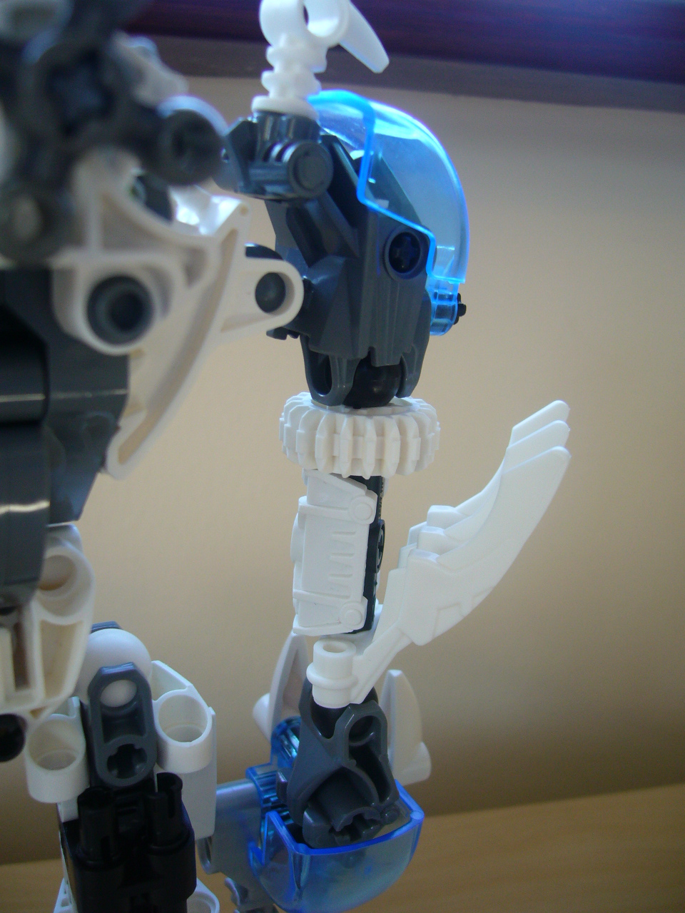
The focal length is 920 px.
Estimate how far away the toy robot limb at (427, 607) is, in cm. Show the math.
Edge pixels: (407, 399), (371, 838)
Real span ≈ 6.3 cm
Span in pixels = sqrt((407 - 371)^2 + (838 - 399)^2) = 440 px
Distance from the camera = focal length * real span / span in pixels = 920 * 6.3 / 440 = 13.2 cm
